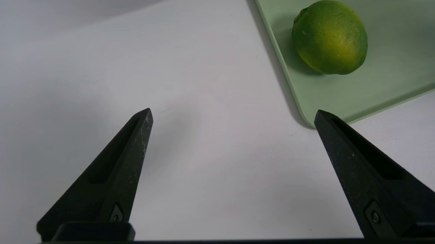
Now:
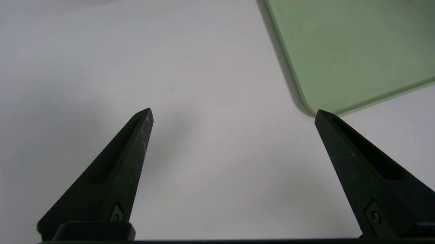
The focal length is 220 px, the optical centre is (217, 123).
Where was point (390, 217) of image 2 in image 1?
on the gripper
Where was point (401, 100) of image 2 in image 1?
[400, 108]
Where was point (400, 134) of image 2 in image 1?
[400, 143]
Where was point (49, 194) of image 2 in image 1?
hidden
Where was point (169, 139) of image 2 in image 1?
[168, 158]
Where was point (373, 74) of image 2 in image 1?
[372, 82]
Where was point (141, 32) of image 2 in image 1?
[135, 49]
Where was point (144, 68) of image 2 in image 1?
[140, 87]
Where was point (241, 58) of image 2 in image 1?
[237, 71]
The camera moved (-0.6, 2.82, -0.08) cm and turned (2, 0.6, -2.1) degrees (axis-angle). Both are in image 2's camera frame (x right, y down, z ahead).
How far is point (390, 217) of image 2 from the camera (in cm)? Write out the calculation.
In image 1: it moves with the camera, so can't triangulate
Depth ≈ 7.0 cm
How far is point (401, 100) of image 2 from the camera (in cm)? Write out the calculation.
In image 1: (400, 108)
Lens distortion: small
Without the rotation = (400, 108) rotated by (-2, -0.6, 2.1) degrees = (396, 122)
Disparity in y = 122 − 100 = 22 px
Pixels from centre = 122 − 123 = -1 px
Depth = (focal length × move down − pixels from centre × move ahead) / disparity = (220 × 2.82 − (-1) × (-0.08)) / 22 = (620.4 − 0.08) / 22 = 620.32 / 22 = 28.2 cm
